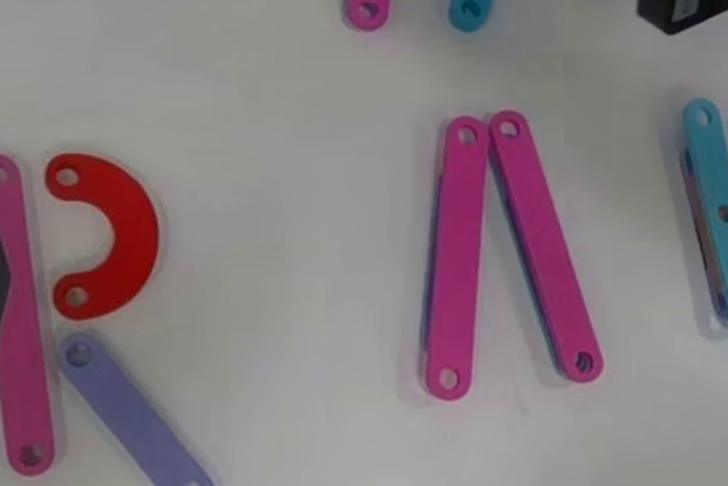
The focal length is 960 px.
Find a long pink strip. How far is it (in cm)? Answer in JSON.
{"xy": [462, 172], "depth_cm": 43.6}
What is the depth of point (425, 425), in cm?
41.6
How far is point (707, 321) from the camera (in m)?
0.47
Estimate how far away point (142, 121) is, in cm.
41.4
